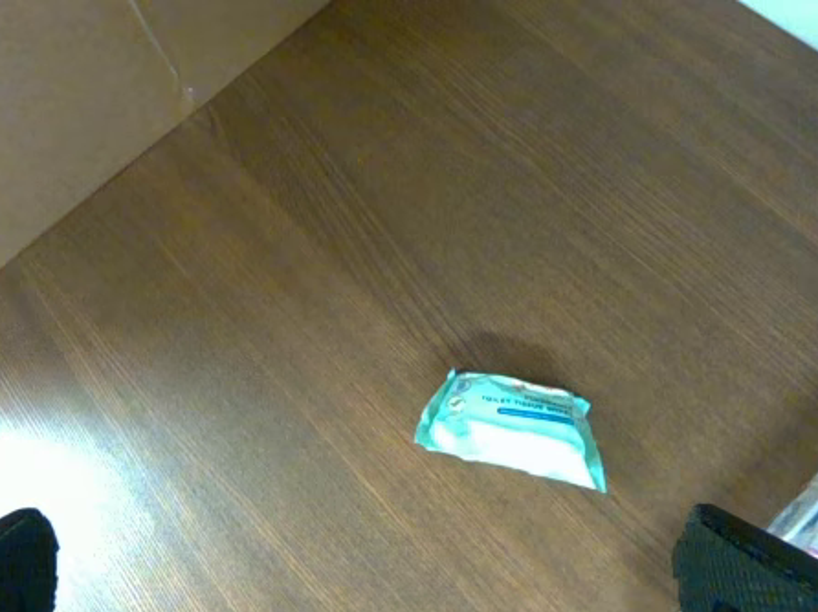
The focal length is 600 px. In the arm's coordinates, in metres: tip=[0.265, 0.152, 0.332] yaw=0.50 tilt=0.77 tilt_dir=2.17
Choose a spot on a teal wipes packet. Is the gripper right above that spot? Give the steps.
Teal wipes packet: at (507, 422)
Where the gripper would land: (430, 526)
Gap right in the picture: about 0.052 m
Gap up in the picture: about 0.065 m
Picture right, in the arm's axes = (cos(yaw), sin(yaw)) = (cos(0.50), sin(0.50)) = (0.878, 0.479)
Picture up, in the arm's axes = (-sin(yaw), cos(yaw)) = (-0.479, 0.878)
Move = gap right * picture right + gap up * picture up = 0.052 * (0.878, 0.479) + 0.065 * (-0.479, 0.878) = (0.015, 0.082) m
New position = tip + move = (0.265, 0.152) + (0.015, 0.082) = (0.280, 0.234) m
Distance to move = sqrt(0.015^2 + 0.082^2) = 0.083 m
Lined up (within 0.02 m)? 0.083 >= 0.02, so no
